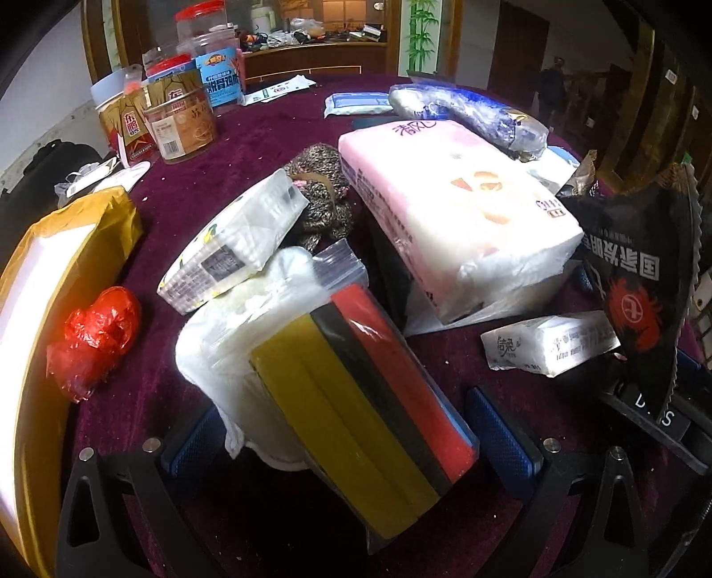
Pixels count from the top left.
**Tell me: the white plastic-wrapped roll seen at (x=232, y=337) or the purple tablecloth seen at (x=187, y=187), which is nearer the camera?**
The white plastic-wrapped roll

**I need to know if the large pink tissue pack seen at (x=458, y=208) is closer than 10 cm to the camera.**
Yes

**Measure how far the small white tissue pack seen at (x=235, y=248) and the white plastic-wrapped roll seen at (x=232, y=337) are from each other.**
3.2 cm

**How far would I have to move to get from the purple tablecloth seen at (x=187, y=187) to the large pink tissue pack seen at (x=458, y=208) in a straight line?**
25.1 cm

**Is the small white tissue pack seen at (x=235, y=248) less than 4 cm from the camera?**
No

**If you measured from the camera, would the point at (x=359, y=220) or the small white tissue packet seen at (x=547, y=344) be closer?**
The small white tissue packet seen at (x=547, y=344)

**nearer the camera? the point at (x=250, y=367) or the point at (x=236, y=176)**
The point at (x=250, y=367)

